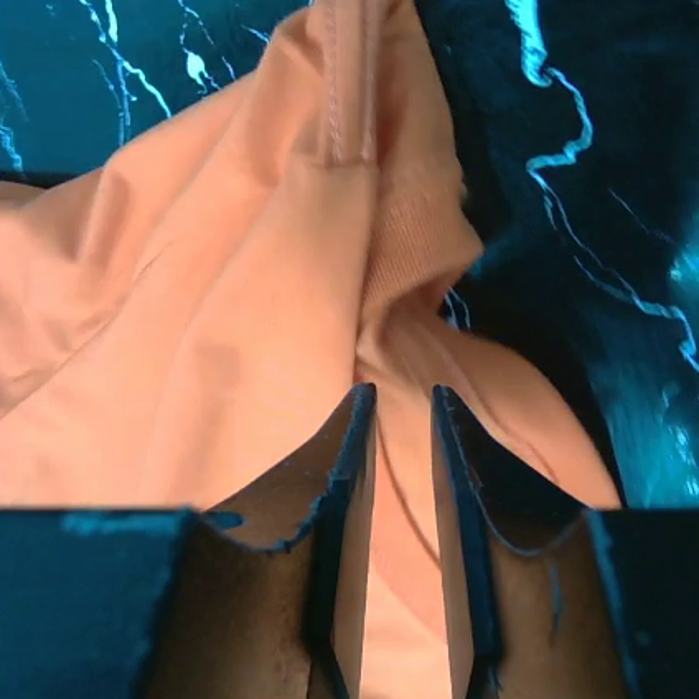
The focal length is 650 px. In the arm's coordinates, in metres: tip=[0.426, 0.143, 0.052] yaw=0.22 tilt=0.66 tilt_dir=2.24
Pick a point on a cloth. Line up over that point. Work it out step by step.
Cloth: pixel (132, 333)
Spot straight below the gripper: (428, 369)
Offset right in the image ≈ -0.102 m
Offset up in the image ≈ -0.002 m
Image right, in the arm's axes = (cos(yaw), sin(yaw)) = (cos(0.22), sin(0.22)) = (0.976, 0.218)
Image up, in the arm's axes = (-sin(yaw), cos(yaw)) = (-0.218, 0.976)
Move = offset right × image right + offset up × image up = -0.102 × (0.976, 0.218) + (-0.002) × (-0.218, 0.976) = (-0.099, -0.024) m
New position = tip + move = (0.426, 0.143) + (-0.099, -0.024) = (0.327, 0.119) m
Distance to move = √((-0.099)² + (-0.024)²) = 0.102 m
Already lined up (within 0.02 m)? 0.102 ≥ 0.02, so no
